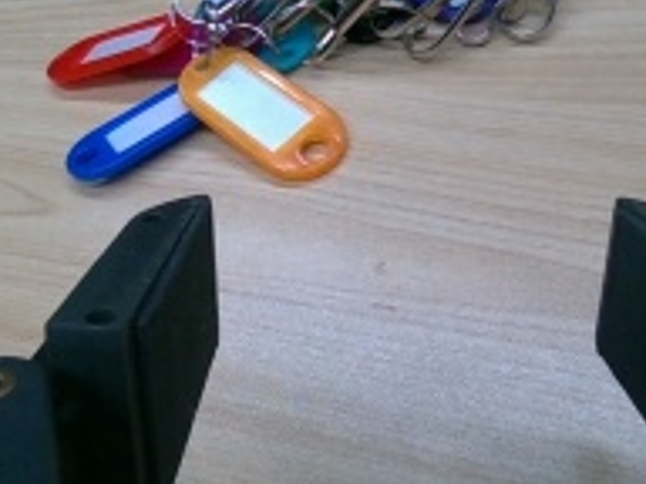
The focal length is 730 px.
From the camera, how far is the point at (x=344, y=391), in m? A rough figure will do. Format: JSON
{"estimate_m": 0.13}
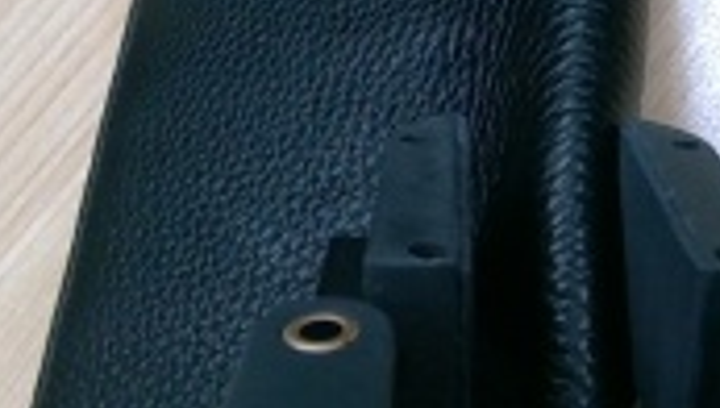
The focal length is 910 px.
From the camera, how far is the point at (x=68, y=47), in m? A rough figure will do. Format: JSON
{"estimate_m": 0.20}
